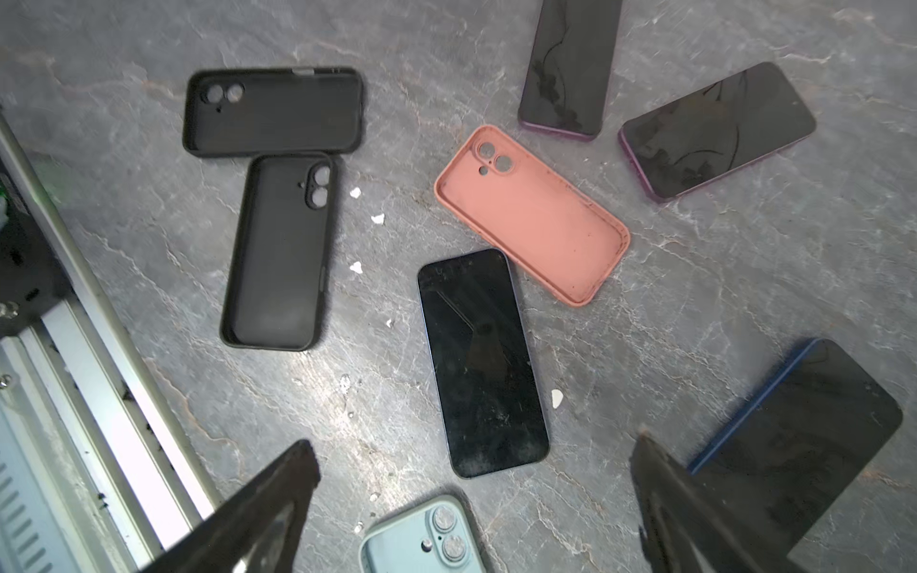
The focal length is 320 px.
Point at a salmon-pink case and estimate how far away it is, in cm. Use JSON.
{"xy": [532, 217], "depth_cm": 26.3}
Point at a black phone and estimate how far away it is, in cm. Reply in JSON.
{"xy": [480, 363], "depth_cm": 23.6}
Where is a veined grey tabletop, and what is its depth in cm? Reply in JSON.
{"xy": [695, 297], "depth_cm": 24.9}
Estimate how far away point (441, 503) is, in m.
0.218
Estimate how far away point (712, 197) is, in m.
0.263
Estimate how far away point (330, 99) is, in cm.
28.6
